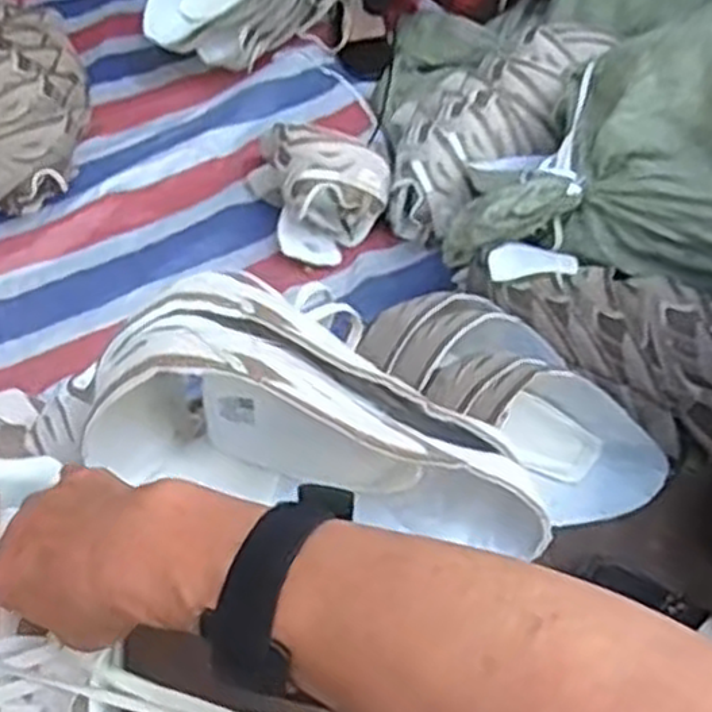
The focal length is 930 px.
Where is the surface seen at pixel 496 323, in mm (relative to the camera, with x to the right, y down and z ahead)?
(151, -34, 1058)

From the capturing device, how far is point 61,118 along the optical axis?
1254 mm

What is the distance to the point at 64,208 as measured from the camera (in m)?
1.31

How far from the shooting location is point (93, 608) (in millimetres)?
336

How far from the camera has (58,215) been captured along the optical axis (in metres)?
1.30

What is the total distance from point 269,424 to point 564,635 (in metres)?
0.30

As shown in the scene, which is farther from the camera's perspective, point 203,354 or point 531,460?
point 531,460

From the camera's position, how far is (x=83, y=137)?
1420mm

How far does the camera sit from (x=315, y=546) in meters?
0.31

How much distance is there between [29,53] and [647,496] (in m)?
1.01

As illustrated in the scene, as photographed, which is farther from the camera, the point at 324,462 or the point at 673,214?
the point at 673,214

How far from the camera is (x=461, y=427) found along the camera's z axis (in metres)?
0.49

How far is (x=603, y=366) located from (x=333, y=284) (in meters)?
0.35

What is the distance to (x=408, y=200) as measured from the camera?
4.103 feet

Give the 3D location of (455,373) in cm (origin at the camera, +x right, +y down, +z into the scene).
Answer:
(10.4, 2.1, 101.9)

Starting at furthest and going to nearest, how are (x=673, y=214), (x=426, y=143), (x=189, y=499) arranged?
(x=426, y=143)
(x=673, y=214)
(x=189, y=499)

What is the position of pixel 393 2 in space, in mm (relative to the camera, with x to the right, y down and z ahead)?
(54, -564, 1536)

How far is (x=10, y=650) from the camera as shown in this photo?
431mm

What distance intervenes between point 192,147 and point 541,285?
0.61 meters

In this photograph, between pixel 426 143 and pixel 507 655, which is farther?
pixel 426 143

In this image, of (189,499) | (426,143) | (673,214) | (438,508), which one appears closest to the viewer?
(189,499)

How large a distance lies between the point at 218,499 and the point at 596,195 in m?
0.93

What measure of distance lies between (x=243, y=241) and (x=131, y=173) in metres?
0.23
